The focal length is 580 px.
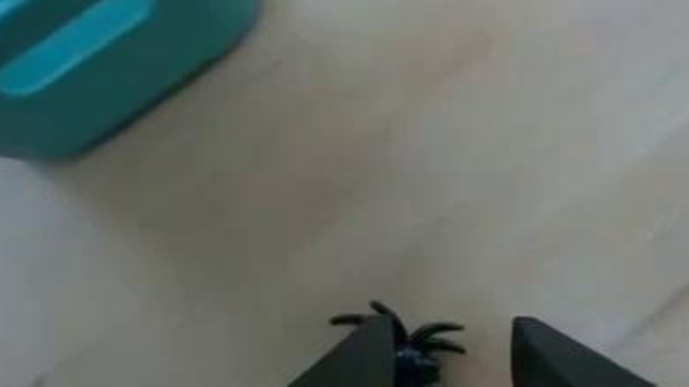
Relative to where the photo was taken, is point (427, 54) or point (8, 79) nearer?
point (8, 79)

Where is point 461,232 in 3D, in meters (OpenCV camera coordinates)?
(0.028, 0.010, 0.138)

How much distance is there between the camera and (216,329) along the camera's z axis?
0.14 m

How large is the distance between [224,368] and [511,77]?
101 millimetres

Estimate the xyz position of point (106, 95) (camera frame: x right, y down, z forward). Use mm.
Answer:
(-53, -22, 137)

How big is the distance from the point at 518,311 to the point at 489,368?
1.5cm

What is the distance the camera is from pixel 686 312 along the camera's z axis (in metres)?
0.12

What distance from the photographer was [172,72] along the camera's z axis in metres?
0.15

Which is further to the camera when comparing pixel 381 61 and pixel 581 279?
pixel 381 61

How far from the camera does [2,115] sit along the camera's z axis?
0.12 m

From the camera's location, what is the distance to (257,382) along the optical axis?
0.14 m

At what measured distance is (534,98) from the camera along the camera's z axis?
0.14 meters

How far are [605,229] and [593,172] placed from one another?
0.047 feet

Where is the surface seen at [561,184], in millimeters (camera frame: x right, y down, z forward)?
(53, -2, 137)

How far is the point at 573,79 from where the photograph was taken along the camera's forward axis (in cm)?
14.2

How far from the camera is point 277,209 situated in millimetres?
147

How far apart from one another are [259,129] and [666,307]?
10.9 centimetres

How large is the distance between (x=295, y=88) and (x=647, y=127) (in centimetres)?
8.9

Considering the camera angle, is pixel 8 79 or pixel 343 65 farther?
pixel 343 65

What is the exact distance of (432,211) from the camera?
14.0 cm

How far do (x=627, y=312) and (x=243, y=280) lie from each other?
0.303ft
